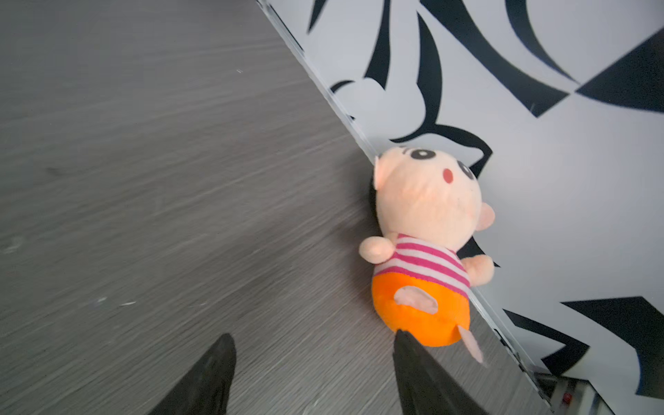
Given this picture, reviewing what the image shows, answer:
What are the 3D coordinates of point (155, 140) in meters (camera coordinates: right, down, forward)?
(-0.172, -0.065, 0.238)

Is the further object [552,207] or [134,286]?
[552,207]

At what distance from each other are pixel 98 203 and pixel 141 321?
10.4cm

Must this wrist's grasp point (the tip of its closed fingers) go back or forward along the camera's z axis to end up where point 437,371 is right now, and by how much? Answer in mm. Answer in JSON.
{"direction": "back", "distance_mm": 25}

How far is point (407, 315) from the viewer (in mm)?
181

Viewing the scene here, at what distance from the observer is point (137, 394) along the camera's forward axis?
0.517 feet

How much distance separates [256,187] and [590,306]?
37.4cm

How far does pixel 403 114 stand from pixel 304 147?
0.469 ft

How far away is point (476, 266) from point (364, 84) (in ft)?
0.88

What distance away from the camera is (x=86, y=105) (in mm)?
233

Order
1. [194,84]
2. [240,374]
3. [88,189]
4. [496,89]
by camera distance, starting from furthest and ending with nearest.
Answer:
1. [194,84]
2. [496,89]
3. [88,189]
4. [240,374]

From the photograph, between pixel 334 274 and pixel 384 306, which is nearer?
pixel 384 306

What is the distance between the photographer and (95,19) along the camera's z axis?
0.926 feet

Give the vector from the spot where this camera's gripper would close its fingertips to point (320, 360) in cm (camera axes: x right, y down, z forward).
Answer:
(-0.3, 6.9, 10.0)

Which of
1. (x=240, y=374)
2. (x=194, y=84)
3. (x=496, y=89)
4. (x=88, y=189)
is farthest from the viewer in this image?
(x=194, y=84)

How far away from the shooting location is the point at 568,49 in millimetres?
184

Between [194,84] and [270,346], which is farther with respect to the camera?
[194,84]

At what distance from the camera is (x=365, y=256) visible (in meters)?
0.20

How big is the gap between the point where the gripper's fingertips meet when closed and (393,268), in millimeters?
114

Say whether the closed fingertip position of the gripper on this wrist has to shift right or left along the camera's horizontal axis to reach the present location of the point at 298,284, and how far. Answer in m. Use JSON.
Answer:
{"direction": "left", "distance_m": 0.024}

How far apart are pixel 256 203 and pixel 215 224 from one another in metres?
0.04

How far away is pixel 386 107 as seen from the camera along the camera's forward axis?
33.0cm

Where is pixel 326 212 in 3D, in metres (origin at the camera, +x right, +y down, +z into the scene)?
(0.003, 0.004, 0.257)

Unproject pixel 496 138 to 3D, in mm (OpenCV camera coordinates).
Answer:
(181, -68, 244)

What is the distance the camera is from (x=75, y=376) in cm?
15.3

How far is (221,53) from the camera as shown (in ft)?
1.05

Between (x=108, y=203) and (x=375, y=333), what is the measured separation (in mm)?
261
